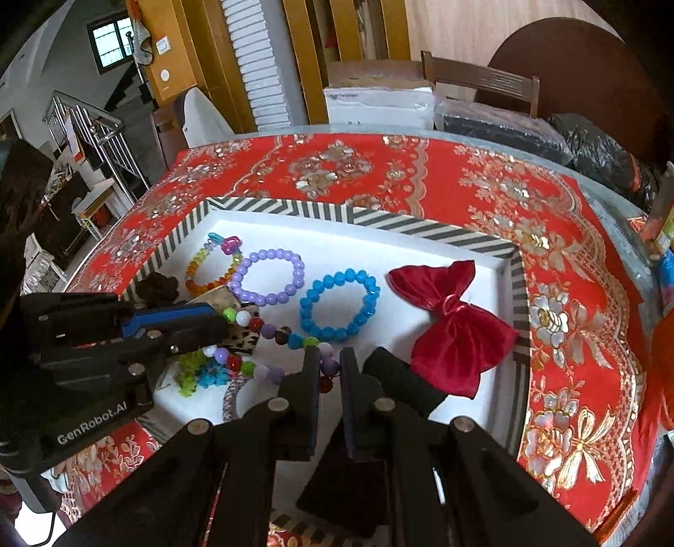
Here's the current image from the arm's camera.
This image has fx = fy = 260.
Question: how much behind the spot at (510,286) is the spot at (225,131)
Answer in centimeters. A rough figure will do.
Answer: 75 centimetres

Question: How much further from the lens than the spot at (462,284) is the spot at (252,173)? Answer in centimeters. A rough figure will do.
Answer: 21 centimetres

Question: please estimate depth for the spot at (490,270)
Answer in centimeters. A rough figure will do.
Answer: 19 centimetres

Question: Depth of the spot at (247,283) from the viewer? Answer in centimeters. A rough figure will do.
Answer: 23 centimetres

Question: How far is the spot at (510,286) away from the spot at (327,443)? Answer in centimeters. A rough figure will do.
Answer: 18 centimetres

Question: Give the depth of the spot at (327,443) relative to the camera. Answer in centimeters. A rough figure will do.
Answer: 14 centimetres

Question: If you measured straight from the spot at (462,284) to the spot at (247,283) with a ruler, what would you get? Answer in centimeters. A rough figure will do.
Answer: 18 centimetres

